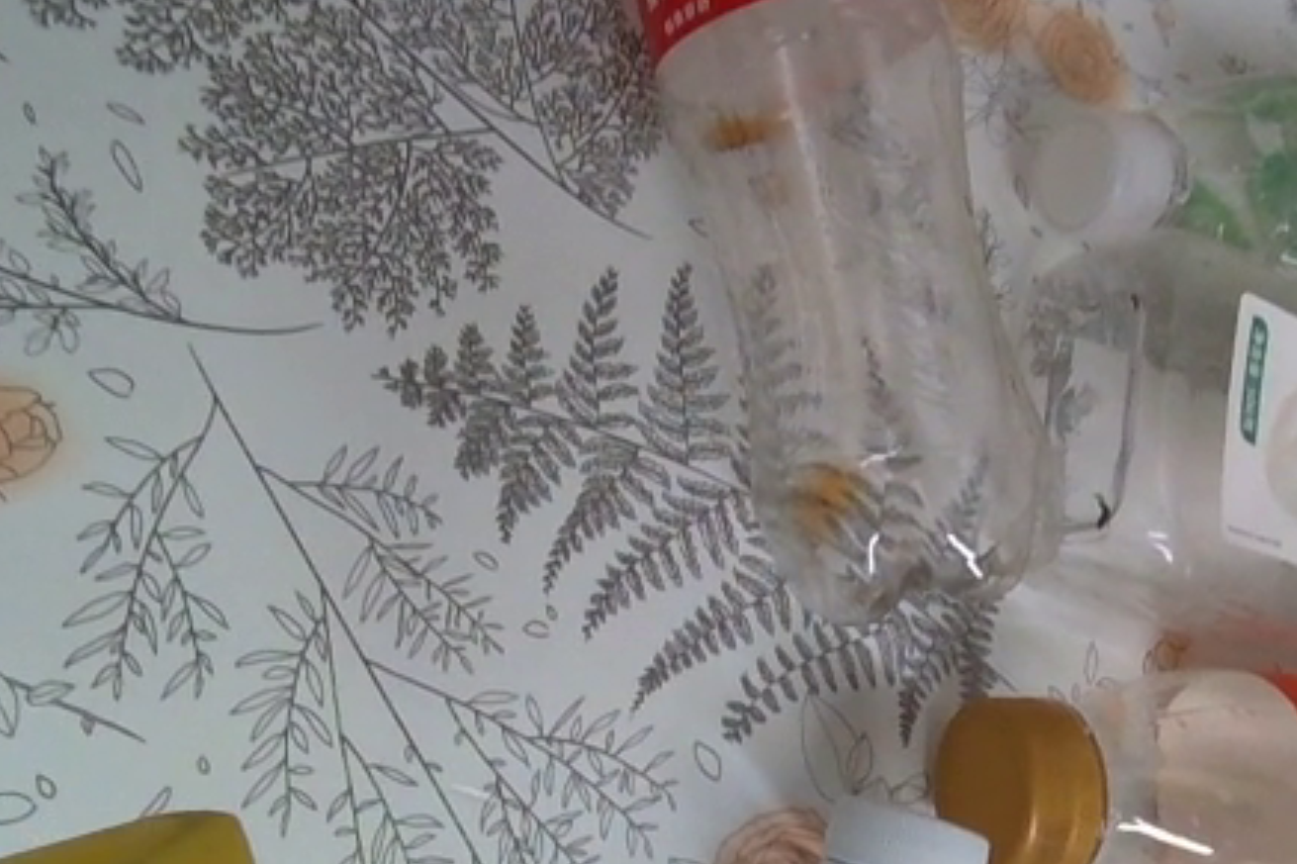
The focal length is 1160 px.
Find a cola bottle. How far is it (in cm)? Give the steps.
Location: (793, 28)
Endpoints: (695, 185), (964, 122)
Size in the image = √((964 - 695)² + (185 - 122)²) = 276 px
Physical size ≈ 5.6 cm
Depth = focal length × physical size / size in the image = 1160 × 5.6 / 276 = 23.5 cm
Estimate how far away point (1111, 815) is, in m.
0.25
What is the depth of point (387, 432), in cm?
22.0
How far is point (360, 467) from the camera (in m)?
0.22
